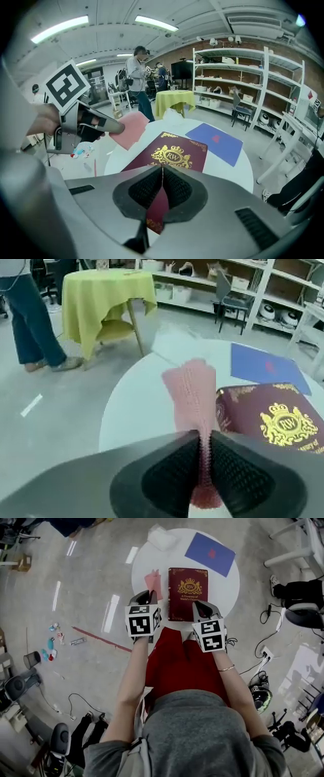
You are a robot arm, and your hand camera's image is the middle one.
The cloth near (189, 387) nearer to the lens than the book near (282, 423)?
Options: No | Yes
Yes

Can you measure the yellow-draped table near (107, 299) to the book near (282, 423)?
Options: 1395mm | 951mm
951mm

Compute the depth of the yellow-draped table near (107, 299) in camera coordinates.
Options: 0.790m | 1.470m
0.790m

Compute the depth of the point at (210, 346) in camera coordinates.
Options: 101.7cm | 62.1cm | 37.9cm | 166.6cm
37.9cm

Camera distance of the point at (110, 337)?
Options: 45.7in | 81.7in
45.7in

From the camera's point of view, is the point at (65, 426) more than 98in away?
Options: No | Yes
No

